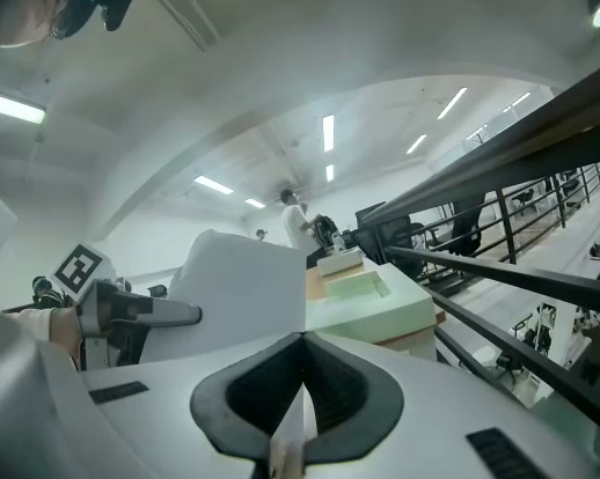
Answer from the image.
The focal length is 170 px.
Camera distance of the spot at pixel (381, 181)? 508.7 centimeters
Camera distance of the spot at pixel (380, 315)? 26.4 centimeters
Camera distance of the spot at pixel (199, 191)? 370.8 centimeters
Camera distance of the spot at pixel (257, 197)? 499.1 centimeters
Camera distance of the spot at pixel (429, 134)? 395.9 centimeters
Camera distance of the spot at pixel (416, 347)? 25.4 centimeters
